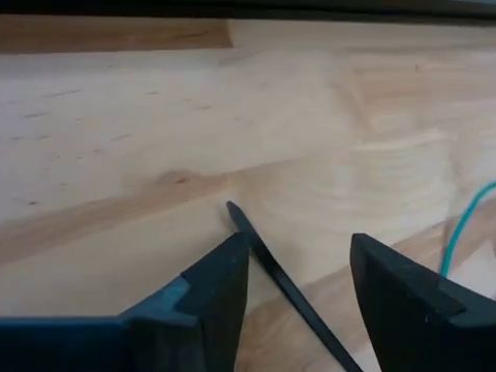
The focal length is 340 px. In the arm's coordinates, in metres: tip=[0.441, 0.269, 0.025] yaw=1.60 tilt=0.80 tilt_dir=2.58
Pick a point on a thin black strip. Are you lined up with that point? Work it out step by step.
Thin black strip: pixel (282, 279)
Going straight down, the gripper lands at: (283, 250)
Offset right in the picture ≈ -0.001 m
Offset up in the picture ≈ -0.010 m
Picture right, in the arm's axes = (cos(yaw), sin(yaw)) = (cos(1.60), sin(1.60)) = (-0.029, 1.000)
Picture up, in the arm's axes = (-sin(yaw), cos(yaw)) = (-1.000, -0.029)
Move = offset right × picture right + offset up × picture up = -0.001 × (-0.029, 1.000) + (-0.010) × (-1.000, -0.029) = (0.010, -0.001) m
Target = tip + move = (0.441, 0.269) + (0.010, -0.001) = (0.451, 0.268) m
Length of the move = √(0.010² + (-0.001)²) = 0.010 m
Lined up (within 0.02 m)? 0.010 < 0.02, so yes
